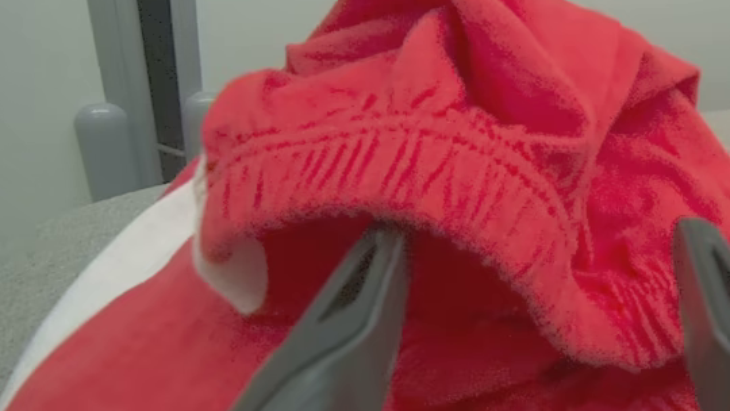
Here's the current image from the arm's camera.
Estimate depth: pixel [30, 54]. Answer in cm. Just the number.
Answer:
56.5
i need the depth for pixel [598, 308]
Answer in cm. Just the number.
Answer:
10.5
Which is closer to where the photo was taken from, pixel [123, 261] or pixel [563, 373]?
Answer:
pixel [563, 373]
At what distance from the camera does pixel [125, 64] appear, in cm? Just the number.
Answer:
59.4
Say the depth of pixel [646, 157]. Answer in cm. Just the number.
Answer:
11.9
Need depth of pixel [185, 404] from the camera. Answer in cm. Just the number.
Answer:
13.1
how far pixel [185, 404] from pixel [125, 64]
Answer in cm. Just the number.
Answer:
51.0
